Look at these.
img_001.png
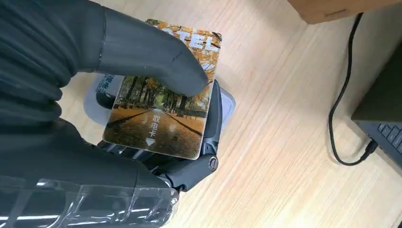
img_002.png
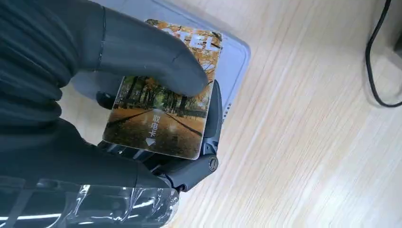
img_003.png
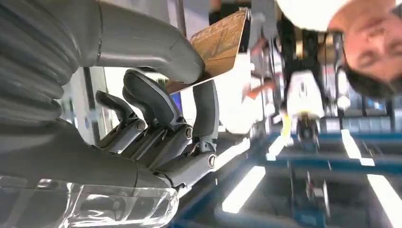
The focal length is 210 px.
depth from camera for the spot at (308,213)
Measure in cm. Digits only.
166.9
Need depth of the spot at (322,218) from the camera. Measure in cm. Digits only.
161.9
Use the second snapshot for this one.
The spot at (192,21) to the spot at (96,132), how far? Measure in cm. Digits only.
13.5
